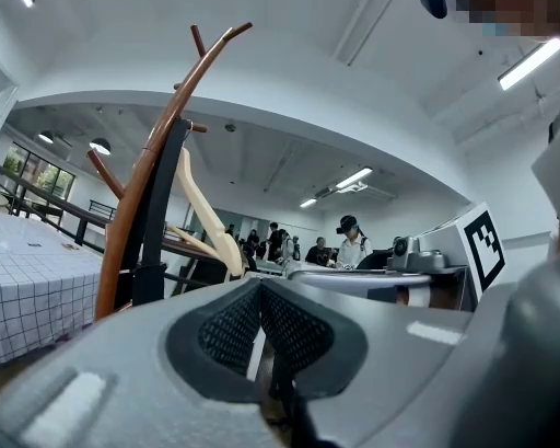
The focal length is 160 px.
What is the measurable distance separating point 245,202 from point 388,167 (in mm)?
4202

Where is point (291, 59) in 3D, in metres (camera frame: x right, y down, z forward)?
(0.192, -1.770, 1.295)

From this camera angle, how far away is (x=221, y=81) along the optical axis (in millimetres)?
1076

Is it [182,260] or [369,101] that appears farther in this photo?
[182,260]

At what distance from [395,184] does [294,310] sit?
15.106 feet

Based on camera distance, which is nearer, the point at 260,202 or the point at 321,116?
the point at 321,116

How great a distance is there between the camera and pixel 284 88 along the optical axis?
123.7 cm

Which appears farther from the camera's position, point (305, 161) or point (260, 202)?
point (260, 202)

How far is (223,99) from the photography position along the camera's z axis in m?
1.052

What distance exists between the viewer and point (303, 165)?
12.674ft

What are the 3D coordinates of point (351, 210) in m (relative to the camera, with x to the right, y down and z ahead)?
(2.245, -0.372, 5.056)

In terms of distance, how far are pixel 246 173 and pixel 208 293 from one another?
15.738 ft

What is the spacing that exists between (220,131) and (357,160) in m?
3.088

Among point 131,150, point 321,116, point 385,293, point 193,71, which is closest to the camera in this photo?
point 385,293

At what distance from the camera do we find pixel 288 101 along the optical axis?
3.995 ft

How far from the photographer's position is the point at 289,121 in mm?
1215

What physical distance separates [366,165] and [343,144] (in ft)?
6.817

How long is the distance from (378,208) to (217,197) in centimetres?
478.3

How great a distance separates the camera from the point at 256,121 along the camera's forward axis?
48.97 inches

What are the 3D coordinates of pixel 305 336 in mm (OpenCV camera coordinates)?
(14, 55, 75)

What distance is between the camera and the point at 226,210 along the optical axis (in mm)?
5034

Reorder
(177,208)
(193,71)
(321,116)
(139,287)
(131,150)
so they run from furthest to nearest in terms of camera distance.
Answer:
1. (177,208)
2. (131,150)
3. (321,116)
4. (193,71)
5. (139,287)

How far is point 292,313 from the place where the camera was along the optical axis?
0.275ft
